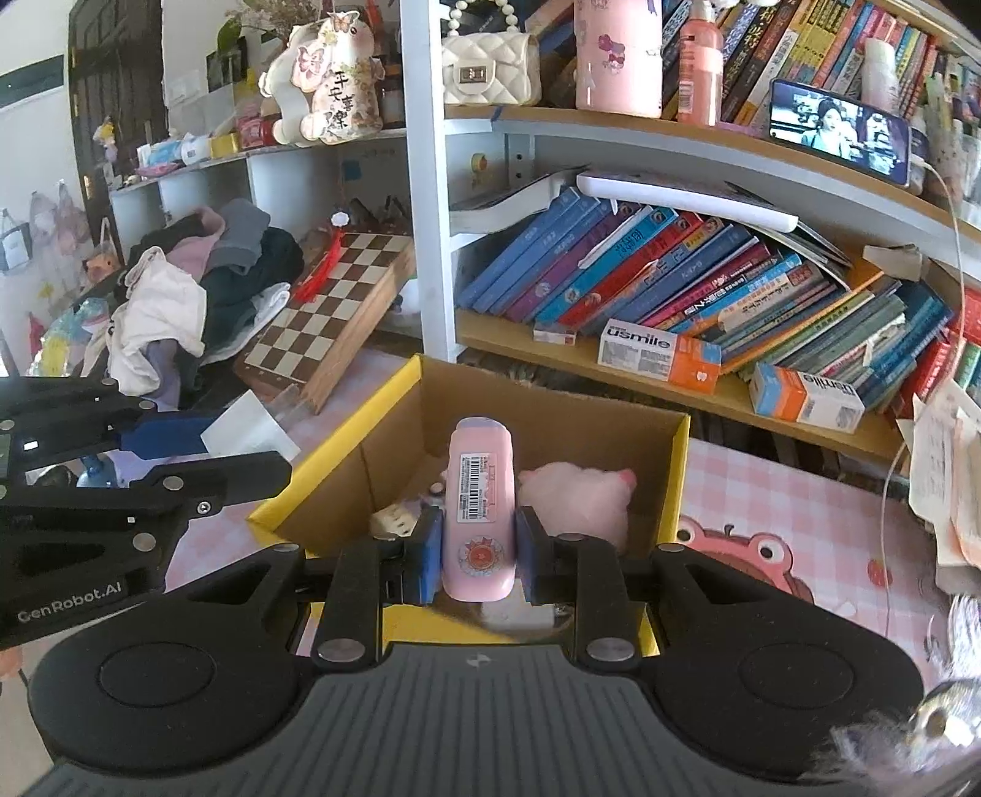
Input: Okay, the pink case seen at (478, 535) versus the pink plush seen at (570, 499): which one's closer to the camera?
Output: the pink case
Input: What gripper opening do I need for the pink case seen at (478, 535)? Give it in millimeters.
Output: around 21 millimeters
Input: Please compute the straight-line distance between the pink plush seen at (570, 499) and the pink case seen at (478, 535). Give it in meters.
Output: around 0.209 meters
